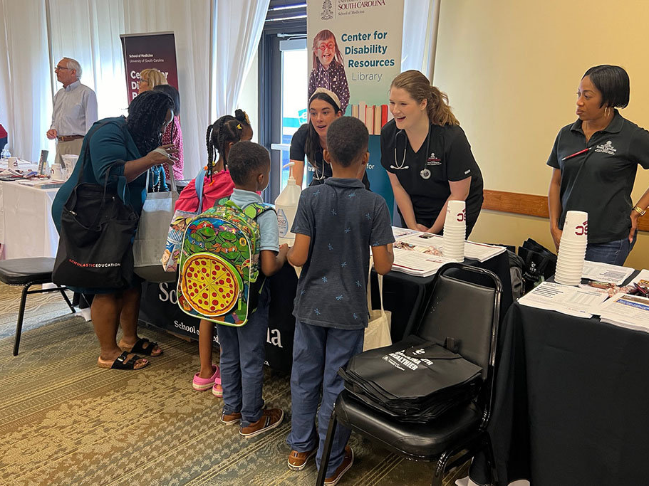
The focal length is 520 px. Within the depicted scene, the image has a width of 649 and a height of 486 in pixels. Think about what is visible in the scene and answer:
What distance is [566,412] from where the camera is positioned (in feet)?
4.69

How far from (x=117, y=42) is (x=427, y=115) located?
189 inches

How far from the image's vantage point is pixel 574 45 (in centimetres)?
303

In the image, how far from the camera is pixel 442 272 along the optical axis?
5.60 feet

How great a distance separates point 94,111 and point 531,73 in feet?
12.8

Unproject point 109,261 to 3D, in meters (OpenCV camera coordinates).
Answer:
(-0.99, 0.09, 2.40)

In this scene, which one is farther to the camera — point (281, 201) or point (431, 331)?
point (281, 201)

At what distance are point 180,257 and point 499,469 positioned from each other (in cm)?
128

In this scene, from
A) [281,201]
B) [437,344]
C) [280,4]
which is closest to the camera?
[437,344]

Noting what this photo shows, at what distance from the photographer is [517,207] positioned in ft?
11.1

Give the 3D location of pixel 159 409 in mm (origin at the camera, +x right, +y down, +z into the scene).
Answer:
(-710, 717, 2230)

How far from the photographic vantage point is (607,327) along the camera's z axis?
1.35m

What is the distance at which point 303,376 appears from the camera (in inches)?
69.9

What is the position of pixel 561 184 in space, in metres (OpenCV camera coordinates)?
(1.12, -0.28, 2.42)

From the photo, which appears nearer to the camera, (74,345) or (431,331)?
(431,331)

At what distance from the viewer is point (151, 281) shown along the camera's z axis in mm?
2519

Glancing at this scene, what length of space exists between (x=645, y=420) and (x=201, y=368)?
1768 millimetres

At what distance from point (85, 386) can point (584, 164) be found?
2471 mm

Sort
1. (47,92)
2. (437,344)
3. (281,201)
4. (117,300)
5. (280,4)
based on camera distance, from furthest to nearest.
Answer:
(47,92)
(280,4)
(117,300)
(281,201)
(437,344)

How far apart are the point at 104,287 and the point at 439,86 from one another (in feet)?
8.44

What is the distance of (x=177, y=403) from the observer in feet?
7.46

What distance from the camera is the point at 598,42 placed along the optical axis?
2.96 metres
